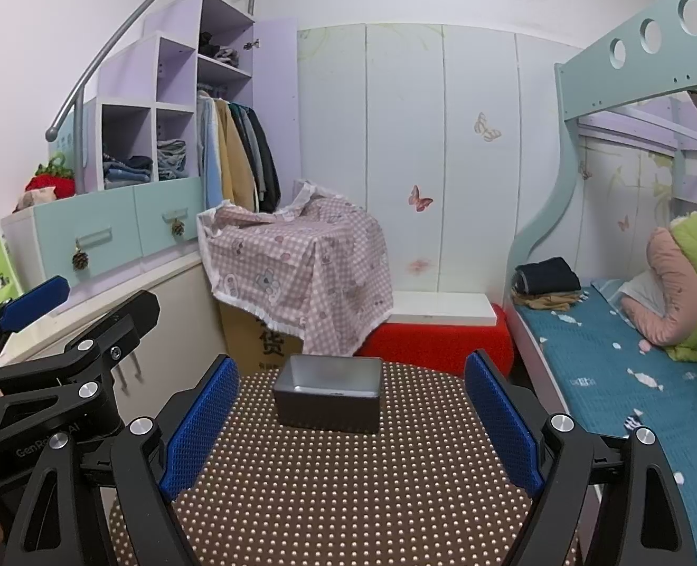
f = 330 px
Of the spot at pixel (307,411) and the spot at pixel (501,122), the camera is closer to the spot at pixel (307,411).
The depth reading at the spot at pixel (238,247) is 107.3 cm.
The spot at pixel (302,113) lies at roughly 158.1 cm from the camera.
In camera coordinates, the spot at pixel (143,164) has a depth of 90.0 cm.
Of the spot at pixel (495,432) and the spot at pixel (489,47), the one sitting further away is the spot at pixel (489,47).
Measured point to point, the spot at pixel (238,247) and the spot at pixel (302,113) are 95.0 cm apart.
